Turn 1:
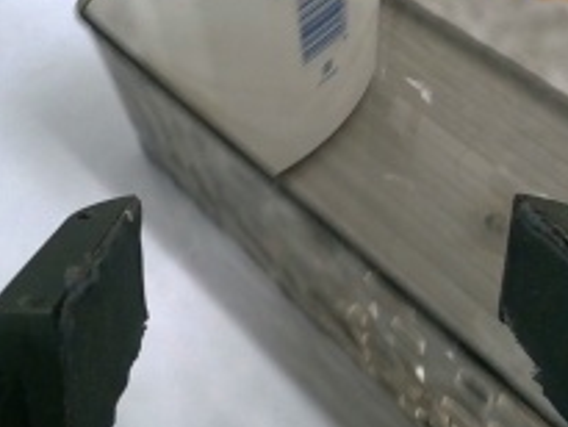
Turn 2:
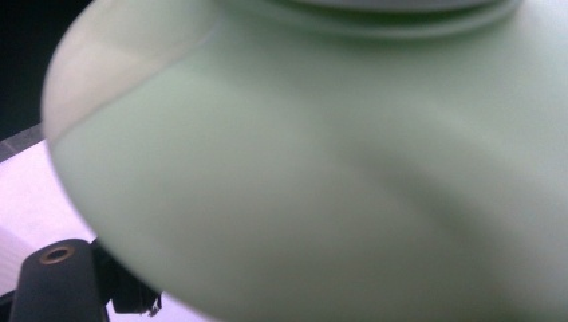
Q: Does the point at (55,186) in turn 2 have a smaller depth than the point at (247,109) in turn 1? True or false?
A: false
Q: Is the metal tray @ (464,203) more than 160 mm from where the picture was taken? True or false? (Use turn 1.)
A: true
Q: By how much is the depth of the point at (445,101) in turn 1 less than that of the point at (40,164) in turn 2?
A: 102 mm
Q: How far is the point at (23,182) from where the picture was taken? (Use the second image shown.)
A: roughly 342 mm
